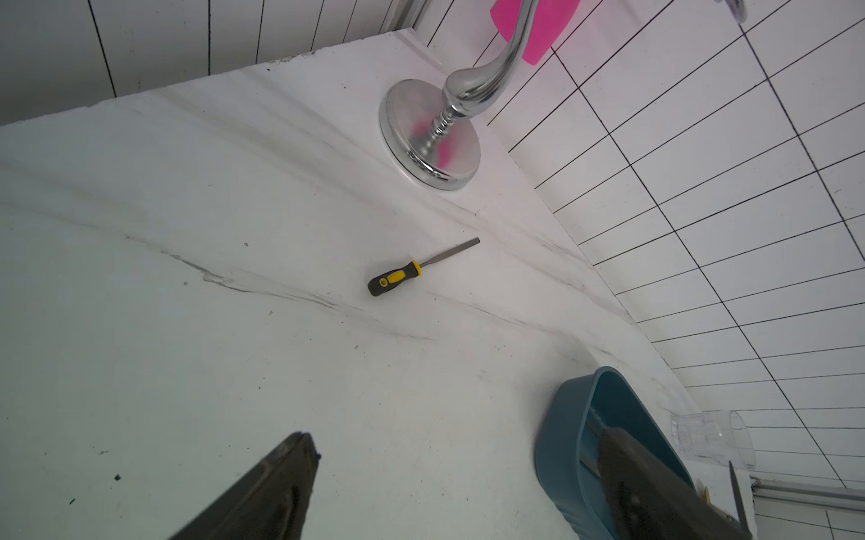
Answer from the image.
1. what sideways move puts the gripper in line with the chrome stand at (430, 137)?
Left 1.6 centimetres
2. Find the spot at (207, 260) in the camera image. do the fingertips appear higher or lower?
Lower
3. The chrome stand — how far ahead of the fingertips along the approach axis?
35.4 centimetres
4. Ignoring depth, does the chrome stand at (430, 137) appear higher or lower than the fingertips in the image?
Higher
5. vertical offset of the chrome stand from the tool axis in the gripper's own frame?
Up 5.5 centimetres
